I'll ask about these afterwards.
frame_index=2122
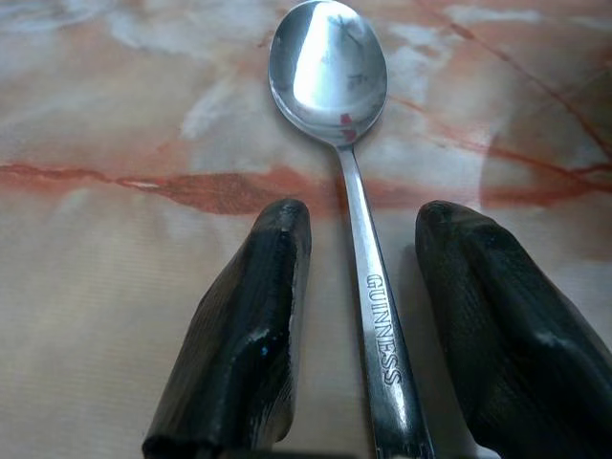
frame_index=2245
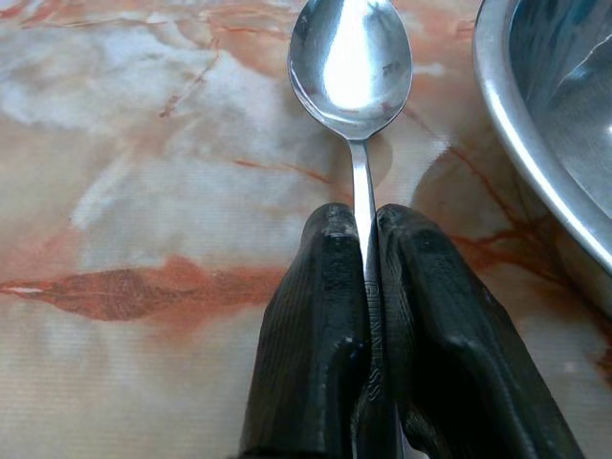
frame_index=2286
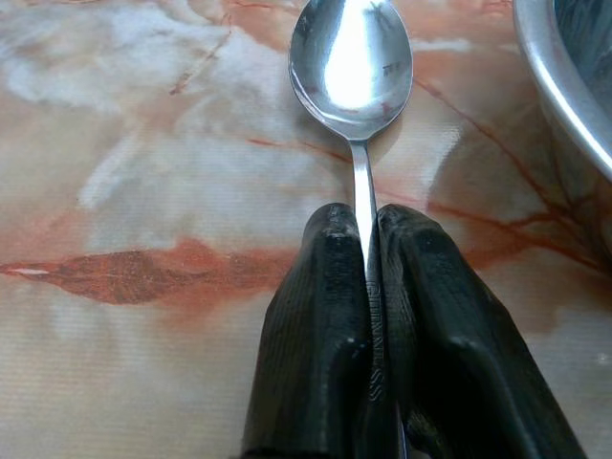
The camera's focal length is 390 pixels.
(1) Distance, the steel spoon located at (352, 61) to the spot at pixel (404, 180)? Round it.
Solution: About 0.05 metres
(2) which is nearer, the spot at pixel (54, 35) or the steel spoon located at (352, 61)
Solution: The steel spoon located at (352, 61)
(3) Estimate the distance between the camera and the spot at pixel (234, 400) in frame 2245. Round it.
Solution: About 0.10 metres
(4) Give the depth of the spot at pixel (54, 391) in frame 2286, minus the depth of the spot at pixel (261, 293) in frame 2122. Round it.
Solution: 0.03 metres
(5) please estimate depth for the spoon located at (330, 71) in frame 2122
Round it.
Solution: About 0.13 metres
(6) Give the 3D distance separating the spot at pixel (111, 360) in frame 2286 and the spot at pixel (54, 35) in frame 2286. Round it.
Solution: About 0.15 metres
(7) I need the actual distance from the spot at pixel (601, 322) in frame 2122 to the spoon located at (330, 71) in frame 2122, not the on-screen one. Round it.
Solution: About 0.10 metres
